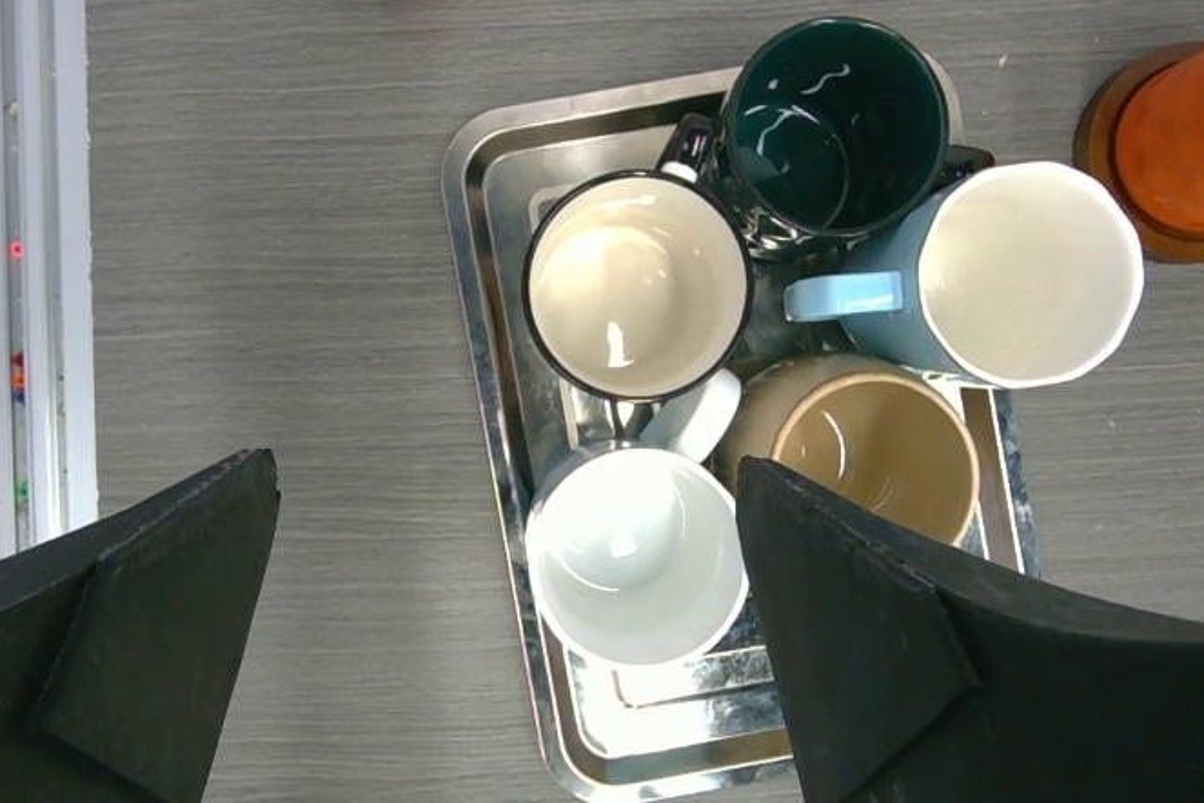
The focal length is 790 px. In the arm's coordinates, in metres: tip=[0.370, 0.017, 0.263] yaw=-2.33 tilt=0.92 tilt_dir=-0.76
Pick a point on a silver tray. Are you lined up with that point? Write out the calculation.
Silver tray: at (663, 731)
Going straight down, the gripper lands at: (511, 431)
Gap right in the picture ≈ 0.077 m
Gap up in the picture ≈ -0.153 m
Picture right, in the arm's axes = (cos(yaw), sin(yaw)) = (cos(-2.33), sin(-2.33)) = (-0.688, -0.725)
Picture up, in the arm's axes = (-sin(yaw), cos(yaw)) = (0.725, -0.688)
Move = gap right × picture right + gap up × picture up = 0.077 × (-0.688, -0.725) + (-0.153) × (0.725, -0.688) = (-0.164, 0.049) m
Target = tip + move = (0.370, 0.017) + (-0.164, 0.049) = (0.206, 0.066) m
Distance to move = √((-0.164)² + 0.049²) = 0.171 m
Lined up (within 0.02 m)? 0.171 ≥ 0.02, so no
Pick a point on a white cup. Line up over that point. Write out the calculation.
White cup: at (638, 580)
Going straight down, the gripper lands at: (511, 431)
Gap right in the picture ≈ 0.056 m
Gap up in the picture ≈ -0.064 m
Picture right, in the arm's axes = (cos(yaw), sin(yaw)) = (cos(-2.33), sin(-2.33)) = (-0.688, -0.725)
Picture up, in the arm's axes = (-sin(yaw), cos(yaw)) = (0.725, -0.688)
Move = gap right × picture right + gap up × picture up = 0.056 × (-0.688, -0.725) + (-0.064) × (0.725, -0.688) = (-0.085, 0.003) m
Target = tip + move = (0.370, 0.017) + (-0.085, 0.003) = (0.285, 0.020) m
Distance to move = √((-0.085)² + 0.003²) = 0.085 m
Lined up before the move (within 0.02 m)? 0.085 ≥ 0.02, so no
